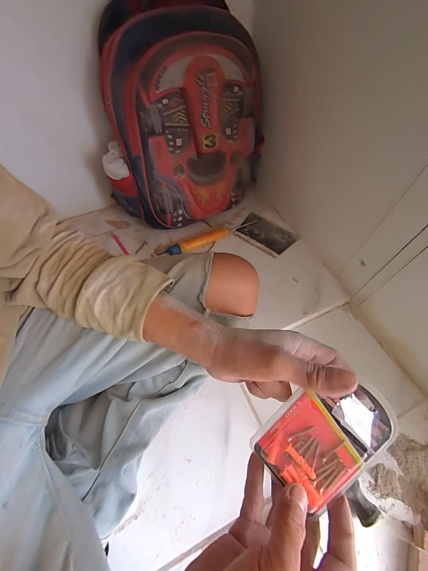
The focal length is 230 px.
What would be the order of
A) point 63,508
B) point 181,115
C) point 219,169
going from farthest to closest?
point 219,169 → point 181,115 → point 63,508

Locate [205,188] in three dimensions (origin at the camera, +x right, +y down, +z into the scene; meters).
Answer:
(-0.019, -0.209, 0.496)

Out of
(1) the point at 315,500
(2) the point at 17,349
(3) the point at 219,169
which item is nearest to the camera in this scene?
(1) the point at 315,500

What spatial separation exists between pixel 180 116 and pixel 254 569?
56.2 cm

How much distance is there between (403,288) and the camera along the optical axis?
0.428m

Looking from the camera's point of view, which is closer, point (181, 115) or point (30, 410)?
point (30, 410)

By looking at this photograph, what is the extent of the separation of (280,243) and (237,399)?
1.183 ft

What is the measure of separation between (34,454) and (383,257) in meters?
0.537

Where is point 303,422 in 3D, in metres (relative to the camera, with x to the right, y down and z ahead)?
(0.086, 0.130, 0.219)

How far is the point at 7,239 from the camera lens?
0.223 metres

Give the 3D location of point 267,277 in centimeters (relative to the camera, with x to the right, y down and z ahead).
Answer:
(11.7, -1.7, 50.4)

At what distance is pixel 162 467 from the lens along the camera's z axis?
352 millimetres

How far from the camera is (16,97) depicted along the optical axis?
17.16 inches

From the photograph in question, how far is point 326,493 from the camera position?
0.198 metres

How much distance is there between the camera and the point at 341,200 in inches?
24.45

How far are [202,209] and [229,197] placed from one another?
0.259 feet

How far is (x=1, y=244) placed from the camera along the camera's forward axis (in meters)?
0.217

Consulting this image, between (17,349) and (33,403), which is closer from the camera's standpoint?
(33,403)

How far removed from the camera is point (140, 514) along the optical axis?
1.065ft

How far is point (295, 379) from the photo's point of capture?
0.623 ft

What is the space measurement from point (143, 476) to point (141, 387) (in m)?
0.147

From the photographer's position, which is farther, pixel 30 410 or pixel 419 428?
pixel 419 428

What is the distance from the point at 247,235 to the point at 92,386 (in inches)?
17.48
